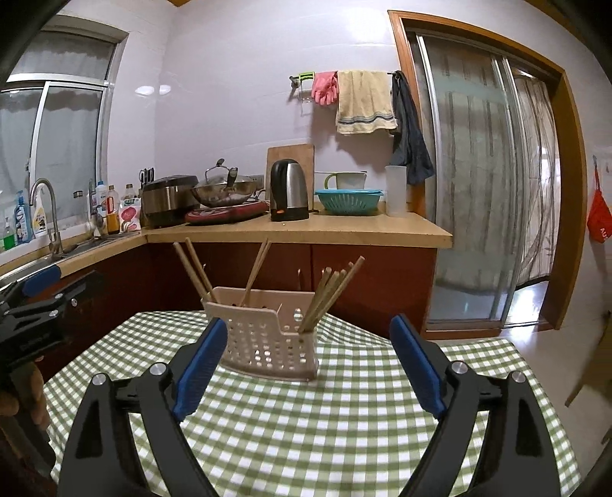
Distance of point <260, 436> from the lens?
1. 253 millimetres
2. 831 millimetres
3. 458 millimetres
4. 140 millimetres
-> 1. 253 millimetres
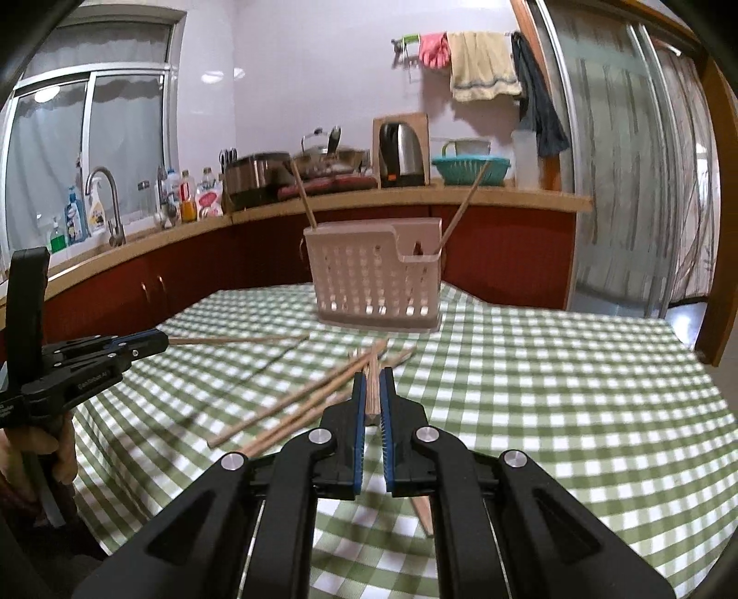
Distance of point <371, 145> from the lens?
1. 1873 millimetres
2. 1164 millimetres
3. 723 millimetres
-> 2. 1164 millimetres
